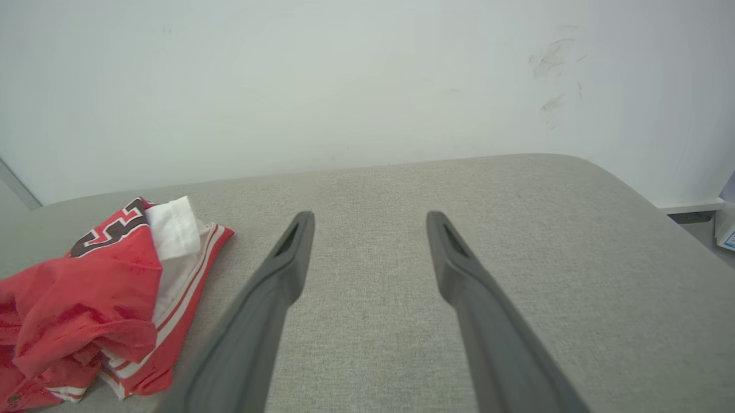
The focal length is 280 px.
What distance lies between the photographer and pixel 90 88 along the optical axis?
596mm

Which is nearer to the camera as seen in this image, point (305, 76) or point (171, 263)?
point (171, 263)

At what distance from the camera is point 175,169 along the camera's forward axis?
0.70 m

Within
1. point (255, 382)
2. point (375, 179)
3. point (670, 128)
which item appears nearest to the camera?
point (255, 382)

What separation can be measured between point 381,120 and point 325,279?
0.43 m

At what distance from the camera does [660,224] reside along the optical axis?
0.981 ft

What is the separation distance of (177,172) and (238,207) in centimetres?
43.1

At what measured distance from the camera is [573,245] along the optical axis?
0.919 ft

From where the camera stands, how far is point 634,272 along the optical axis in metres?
0.25

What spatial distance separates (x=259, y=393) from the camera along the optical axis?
0.202ft

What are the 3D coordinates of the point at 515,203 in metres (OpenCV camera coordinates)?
(0.183, 0.002, 0.342)

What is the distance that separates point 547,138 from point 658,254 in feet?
1.40

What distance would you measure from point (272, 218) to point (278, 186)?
99 millimetres

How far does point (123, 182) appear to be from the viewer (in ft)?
2.39

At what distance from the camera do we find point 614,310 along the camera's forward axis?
0.720ft

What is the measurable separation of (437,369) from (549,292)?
0.400 ft

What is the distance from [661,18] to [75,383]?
959 mm

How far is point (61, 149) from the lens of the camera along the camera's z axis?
68.4 centimetres

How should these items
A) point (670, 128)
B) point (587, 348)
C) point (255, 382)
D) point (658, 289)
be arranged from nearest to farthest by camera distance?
1. point (255, 382)
2. point (587, 348)
3. point (658, 289)
4. point (670, 128)

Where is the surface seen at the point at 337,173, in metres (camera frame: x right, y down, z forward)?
(-0.048, -0.049, 0.471)

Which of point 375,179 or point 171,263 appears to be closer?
point 171,263

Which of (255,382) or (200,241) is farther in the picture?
(200,241)

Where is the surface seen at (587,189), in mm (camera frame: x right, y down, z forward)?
(293, -17, 363)
